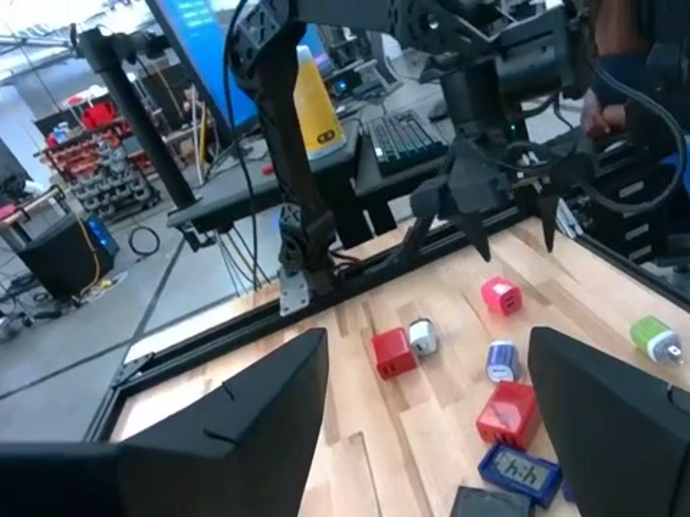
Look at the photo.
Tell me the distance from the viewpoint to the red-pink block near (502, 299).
About 0.554 meters.
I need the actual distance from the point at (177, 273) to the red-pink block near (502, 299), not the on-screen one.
About 3.851 meters.
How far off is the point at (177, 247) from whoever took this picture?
About 4.723 meters.
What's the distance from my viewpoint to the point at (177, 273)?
About 4.061 meters.
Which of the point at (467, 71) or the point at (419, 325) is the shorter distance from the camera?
The point at (467, 71).
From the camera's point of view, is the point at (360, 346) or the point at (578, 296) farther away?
The point at (360, 346).
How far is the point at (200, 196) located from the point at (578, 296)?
About 0.898 meters.
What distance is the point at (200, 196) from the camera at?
About 1.152 meters.
